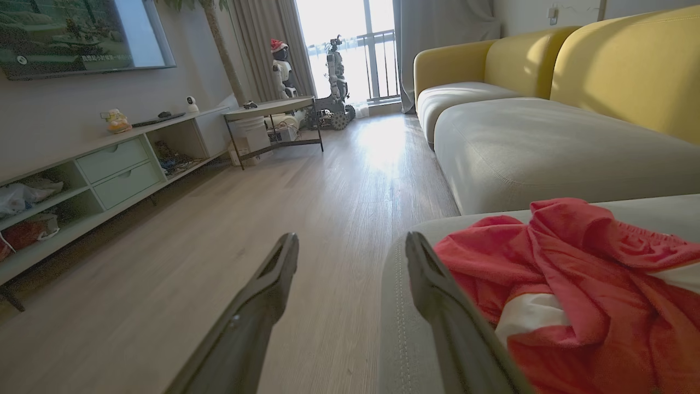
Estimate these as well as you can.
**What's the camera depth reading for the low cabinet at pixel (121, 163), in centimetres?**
152 centimetres

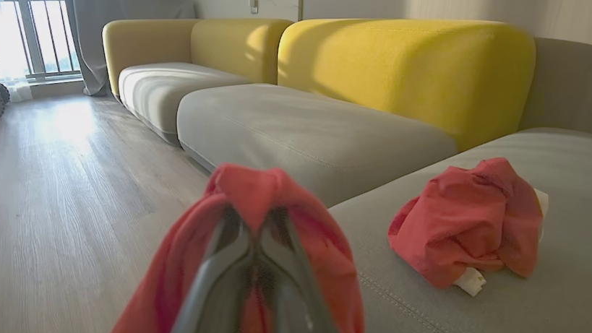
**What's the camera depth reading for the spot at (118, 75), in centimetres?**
263 centimetres

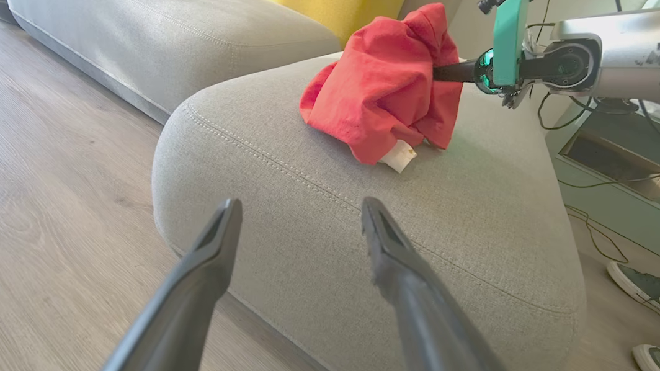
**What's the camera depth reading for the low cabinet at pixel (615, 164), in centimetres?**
115 centimetres

